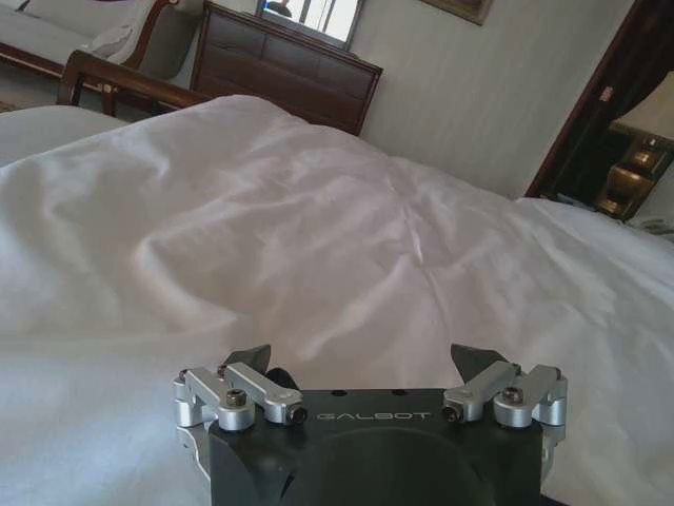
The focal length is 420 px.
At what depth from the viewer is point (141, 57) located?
2380 mm

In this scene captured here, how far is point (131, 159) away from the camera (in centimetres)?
52.0

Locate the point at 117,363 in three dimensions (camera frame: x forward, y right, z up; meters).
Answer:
(0.246, -0.132, -0.062)

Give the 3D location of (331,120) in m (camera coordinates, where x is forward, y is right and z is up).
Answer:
(2.796, -0.052, 0.930)

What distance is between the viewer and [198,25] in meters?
2.668

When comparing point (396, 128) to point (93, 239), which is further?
point (396, 128)

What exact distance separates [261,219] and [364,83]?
2465mm

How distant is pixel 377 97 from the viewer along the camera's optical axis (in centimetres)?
319.5

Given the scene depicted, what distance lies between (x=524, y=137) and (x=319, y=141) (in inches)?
112.19

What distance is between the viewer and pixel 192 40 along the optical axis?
2743 mm

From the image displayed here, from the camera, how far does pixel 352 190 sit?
2.539ft

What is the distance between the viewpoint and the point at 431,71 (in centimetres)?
312.3

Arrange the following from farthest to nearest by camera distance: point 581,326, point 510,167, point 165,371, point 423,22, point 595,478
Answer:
point 510,167 > point 423,22 > point 581,326 > point 595,478 > point 165,371

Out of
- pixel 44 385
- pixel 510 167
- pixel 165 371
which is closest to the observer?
pixel 44 385

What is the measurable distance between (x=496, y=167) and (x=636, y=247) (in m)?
2.514

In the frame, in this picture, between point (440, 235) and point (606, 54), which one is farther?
point (606, 54)

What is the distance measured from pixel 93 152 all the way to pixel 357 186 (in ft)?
1.502

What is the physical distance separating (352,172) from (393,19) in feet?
8.577

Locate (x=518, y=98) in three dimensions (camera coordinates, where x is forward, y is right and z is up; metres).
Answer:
(3.219, 1.400, 1.248)

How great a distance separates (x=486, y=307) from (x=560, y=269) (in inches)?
15.27

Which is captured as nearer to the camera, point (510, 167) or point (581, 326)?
point (581, 326)

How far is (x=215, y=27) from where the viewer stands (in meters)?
2.542

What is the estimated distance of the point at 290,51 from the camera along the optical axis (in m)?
2.609
